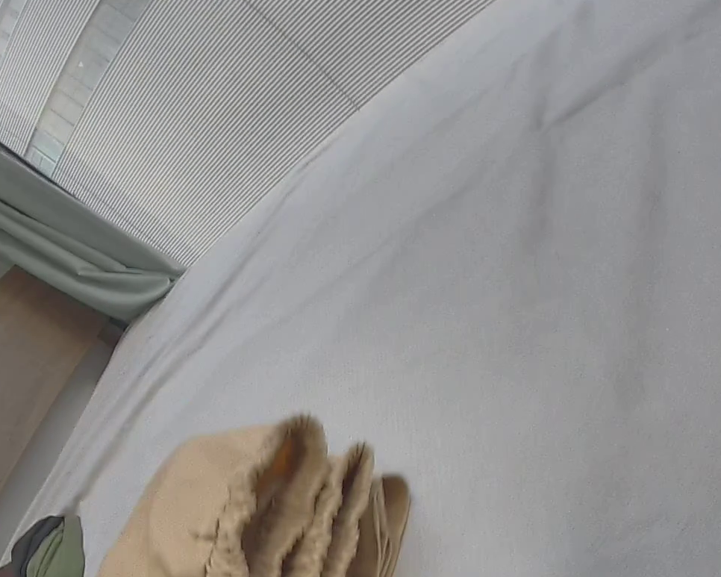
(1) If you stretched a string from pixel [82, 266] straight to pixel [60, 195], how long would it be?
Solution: approx. 23.3 centimeters
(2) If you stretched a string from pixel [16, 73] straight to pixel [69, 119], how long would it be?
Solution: approx. 24.6 centimeters
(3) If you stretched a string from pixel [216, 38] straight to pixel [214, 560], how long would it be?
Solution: approx. 115.9 centimeters
